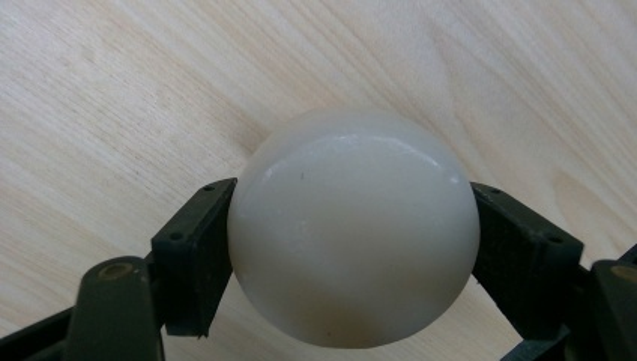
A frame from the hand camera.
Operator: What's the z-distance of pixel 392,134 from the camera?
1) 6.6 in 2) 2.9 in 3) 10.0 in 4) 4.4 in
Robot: 2)
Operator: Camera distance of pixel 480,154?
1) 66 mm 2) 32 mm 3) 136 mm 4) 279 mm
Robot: 3)
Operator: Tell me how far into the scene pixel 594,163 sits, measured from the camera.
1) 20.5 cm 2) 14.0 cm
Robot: 2)
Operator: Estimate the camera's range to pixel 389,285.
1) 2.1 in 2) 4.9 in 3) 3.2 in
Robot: 3)
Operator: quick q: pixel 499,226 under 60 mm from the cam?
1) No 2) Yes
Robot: 1)
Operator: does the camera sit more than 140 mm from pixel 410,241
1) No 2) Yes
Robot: 1)
